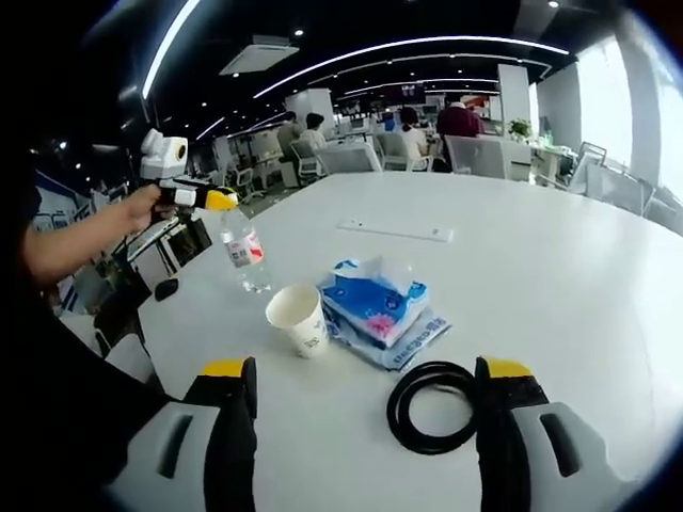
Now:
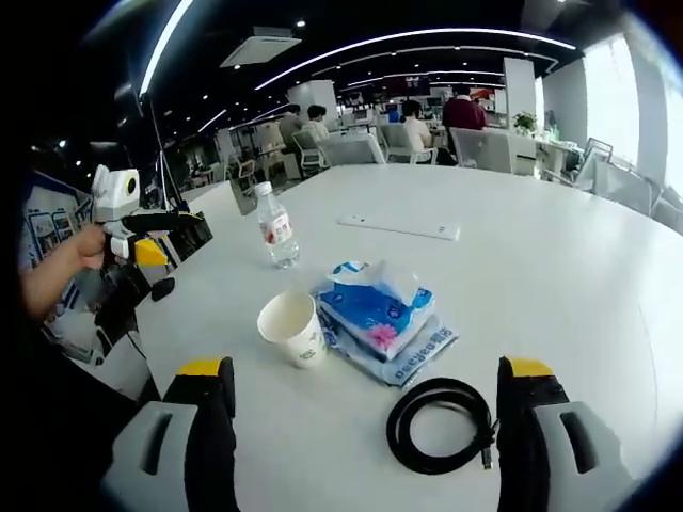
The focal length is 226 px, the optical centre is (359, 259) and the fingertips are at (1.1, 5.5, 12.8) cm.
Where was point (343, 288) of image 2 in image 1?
[344, 282]
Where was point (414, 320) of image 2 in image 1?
[410, 309]
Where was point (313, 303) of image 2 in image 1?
[318, 293]
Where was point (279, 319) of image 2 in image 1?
[286, 307]
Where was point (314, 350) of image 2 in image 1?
[318, 338]
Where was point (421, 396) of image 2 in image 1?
[418, 380]
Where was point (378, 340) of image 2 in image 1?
[377, 329]
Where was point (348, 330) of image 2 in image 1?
[349, 320]
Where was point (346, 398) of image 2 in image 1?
[348, 383]
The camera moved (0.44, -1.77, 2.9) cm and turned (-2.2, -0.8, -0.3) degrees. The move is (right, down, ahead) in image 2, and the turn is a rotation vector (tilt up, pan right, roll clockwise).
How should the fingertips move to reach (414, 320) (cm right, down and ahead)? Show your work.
In image 1: (410, 309)
Lens distortion: small
Without the rotation = (410, 309) rotated by (2.2, 0.8, 0.3) degrees = (413, 300)
Shift in y = 300 - 320 = -20 px
Pixels from centre = 300 - 259 = 41 px
Depth = (focal length * move down - pixels from centre * move ahead) / shift = (226 * (-1.77) - 41 * 2.9) / (-20) = (-400.02 - 118.9) / (-20) = -518.92 / (-20) = 25.9 cm
Right of the camera ~ 6.7 cm
Down from the camera ~ 7.3 cm
From the fingertips = (right, down, depth) - fingertips = (6.7, 7.3, 25.9) - (1.1, 5.5, 12.8) = (5.6, 1.8, 13.1) cm
Would closing now pinch that exact spot? no
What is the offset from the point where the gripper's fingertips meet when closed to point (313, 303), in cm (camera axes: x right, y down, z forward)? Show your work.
In image 1: (318, 293)
Lens distortion: small
Without the rotation = (318, 293) rotated by (2.2, 0.8, 0.3) degrees = (321, 284)
Shift in y = 284 - 303 = -19 px
Pixels from centre = 284 - 259 = 25 px
Depth = (focal length * move down - pixels from centre * move ahead) / shift = (226 * (-1.77) - 25 * 2.9) / (-19) = (-400.02 - 72.5) / (-19) = -472.52 / (-19) = 24.9 cm
Right of the camera ~ -5.1 cm
Down from the camera ~ 5.0 cm
From the fingertips = (right, down, depth) - fingertips = (-5.1, 5.0, 24.9) - (1.1, 5.5, 12.8) = (-6.2, -0.5, 12.1) cm
Would closing now pinch that exact spot? no
